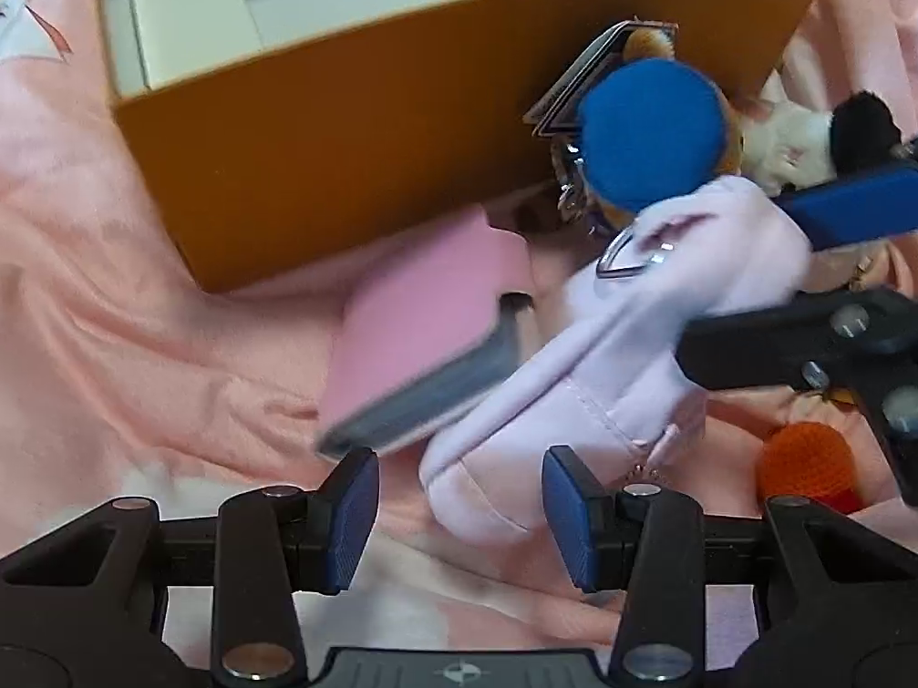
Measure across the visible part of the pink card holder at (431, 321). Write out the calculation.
True size ≈ 8.3 cm
Opposite edges: (321, 402), (530, 272)
Apparent size = √((530 - 321)² + (402 - 272)²) = 246 px
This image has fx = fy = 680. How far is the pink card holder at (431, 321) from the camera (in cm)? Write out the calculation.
Depth = focal length × true size / apparent size = 680 × 8.3 / 246 = 22.9 cm
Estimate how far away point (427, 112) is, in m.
0.23
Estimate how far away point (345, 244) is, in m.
0.28
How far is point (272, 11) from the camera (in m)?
0.35
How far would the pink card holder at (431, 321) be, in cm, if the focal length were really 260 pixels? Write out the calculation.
Depth = focal length × true size / apparent size = 260 × 8.3 / 246 = 8.8 cm
